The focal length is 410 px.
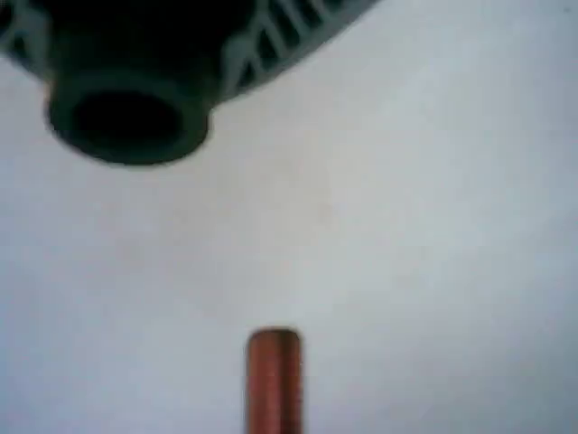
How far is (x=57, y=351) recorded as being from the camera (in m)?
0.220

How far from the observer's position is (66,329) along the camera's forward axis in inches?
8.89

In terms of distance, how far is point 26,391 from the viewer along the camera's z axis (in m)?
0.209

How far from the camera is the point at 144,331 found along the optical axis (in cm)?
22.4

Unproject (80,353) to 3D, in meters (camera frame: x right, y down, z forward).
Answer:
(-0.108, 0.076, 0.218)

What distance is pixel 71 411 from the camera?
203 millimetres

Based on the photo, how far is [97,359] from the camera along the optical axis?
217 mm

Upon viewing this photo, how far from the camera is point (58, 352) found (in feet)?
0.719

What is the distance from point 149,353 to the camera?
0.217 meters

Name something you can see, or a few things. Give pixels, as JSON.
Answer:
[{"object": "dark sleeve", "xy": [127, 113]}]
